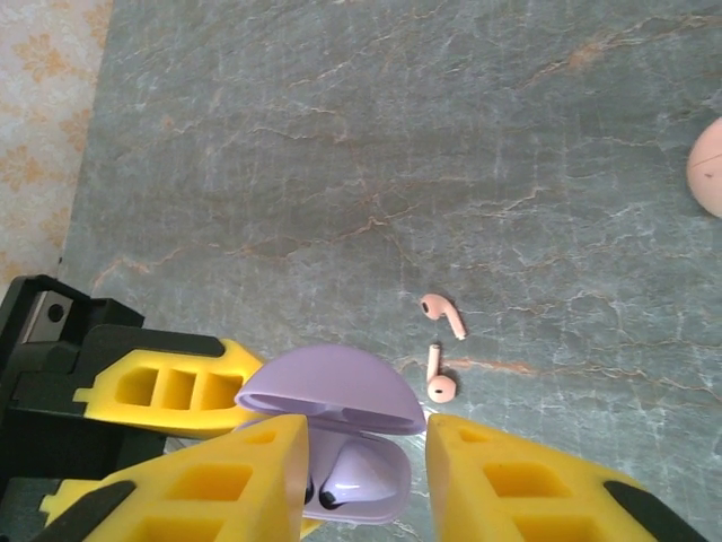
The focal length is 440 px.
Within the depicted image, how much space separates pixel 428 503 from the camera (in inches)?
10.39

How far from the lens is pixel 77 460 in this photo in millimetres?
130

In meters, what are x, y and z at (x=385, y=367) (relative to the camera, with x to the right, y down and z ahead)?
(0.005, 0.026, 0.113)

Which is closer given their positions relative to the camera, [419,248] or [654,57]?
[654,57]

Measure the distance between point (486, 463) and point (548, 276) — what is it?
0.182m

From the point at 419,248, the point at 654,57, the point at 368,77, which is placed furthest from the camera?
the point at 368,77

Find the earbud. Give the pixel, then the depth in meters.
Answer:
[359, 472], 0.106 meters

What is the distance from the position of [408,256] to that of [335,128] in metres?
0.112

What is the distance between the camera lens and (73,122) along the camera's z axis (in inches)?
23.49

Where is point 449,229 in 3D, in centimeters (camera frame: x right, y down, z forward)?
(5.0, -2.2, 26.5)

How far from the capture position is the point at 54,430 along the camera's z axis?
0.125 metres

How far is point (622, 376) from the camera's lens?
211 mm

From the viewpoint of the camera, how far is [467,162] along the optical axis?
0.260m

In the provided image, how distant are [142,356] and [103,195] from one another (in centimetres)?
46.4

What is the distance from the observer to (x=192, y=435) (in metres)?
0.127

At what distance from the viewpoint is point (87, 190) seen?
0.531 meters

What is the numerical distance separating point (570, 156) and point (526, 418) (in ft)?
0.460

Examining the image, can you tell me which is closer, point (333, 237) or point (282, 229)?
point (333, 237)
